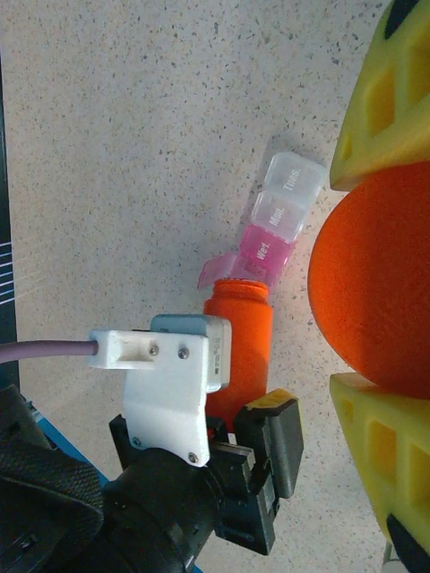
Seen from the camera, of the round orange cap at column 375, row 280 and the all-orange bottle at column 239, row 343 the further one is the all-orange bottle.
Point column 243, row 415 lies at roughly 20.5 centimeters from the camera.
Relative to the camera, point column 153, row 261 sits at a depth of 38.2 centimeters.
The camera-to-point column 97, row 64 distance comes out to 33.1 centimeters.
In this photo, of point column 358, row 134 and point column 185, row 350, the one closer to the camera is point column 358, row 134.
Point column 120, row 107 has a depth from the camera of 33.4 centimeters.
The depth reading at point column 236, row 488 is 18.2 centimeters.
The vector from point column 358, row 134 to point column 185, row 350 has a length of 13.2 centimeters.
